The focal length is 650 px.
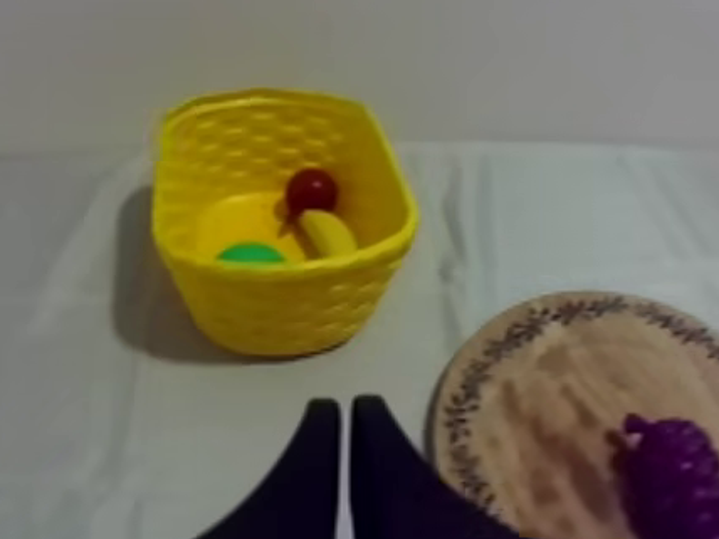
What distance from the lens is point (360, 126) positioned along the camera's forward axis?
57.5 centimetres

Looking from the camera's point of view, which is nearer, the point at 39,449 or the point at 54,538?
the point at 54,538

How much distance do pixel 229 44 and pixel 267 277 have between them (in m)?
0.33

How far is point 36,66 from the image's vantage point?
0.61 metres

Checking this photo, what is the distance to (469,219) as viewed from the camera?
0.65m

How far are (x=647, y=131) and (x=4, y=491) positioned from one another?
808 millimetres

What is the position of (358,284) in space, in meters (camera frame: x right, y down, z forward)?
(-0.001, 0.011, 0.463)

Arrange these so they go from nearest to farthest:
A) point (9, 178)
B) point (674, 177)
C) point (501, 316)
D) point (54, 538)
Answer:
1. point (54, 538)
2. point (501, 316)
3. point (9, 178)
4. point (674, 177)

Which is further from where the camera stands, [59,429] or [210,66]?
[210,66]

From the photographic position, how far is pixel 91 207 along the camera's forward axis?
62.4 cm

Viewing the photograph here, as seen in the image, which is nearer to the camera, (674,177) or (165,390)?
(165,390)

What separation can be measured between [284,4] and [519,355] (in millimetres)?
410

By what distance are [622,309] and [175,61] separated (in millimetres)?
513

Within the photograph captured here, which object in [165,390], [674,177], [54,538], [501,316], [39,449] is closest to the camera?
[54,538]

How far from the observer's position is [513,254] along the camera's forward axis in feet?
2.04

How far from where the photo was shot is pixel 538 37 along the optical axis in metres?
0.68

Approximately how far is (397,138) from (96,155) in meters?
0.35

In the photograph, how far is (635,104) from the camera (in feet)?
2.45

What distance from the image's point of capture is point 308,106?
593mm

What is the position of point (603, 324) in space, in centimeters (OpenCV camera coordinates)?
(22.2, 5.0, 56.1)

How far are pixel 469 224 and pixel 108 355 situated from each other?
1.207 ft

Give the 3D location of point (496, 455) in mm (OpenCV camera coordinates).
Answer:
(100, 135, 452)

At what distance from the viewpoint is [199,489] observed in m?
0.42
